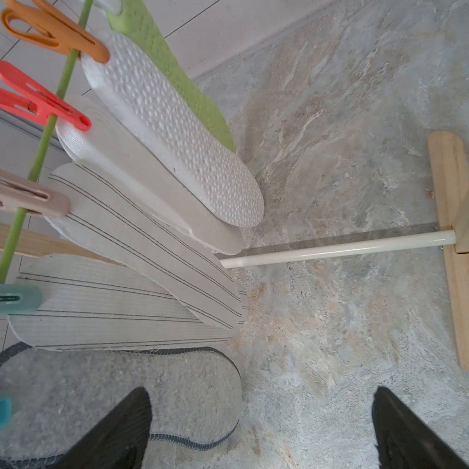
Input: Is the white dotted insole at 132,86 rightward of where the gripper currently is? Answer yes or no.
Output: No
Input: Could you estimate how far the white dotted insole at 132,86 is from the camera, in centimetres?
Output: 18.9cm or so.
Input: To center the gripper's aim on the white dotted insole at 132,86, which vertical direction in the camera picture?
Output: In the picture, up.
